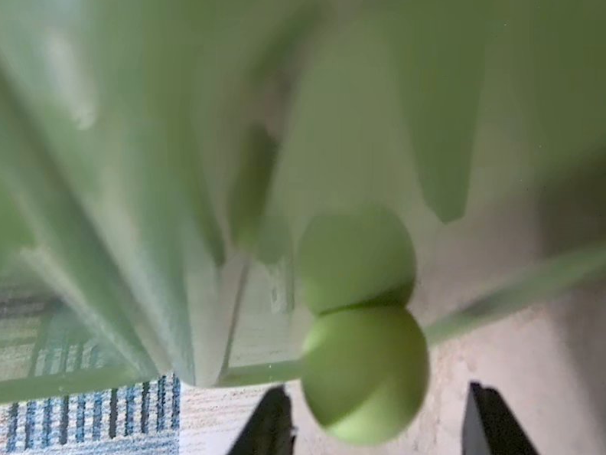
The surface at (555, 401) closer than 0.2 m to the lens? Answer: yes
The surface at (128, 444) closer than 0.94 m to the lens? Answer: yes
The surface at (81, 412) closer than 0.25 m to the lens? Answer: no
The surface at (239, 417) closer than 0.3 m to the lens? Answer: no
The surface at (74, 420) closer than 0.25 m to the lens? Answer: no
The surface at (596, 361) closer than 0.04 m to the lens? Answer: no
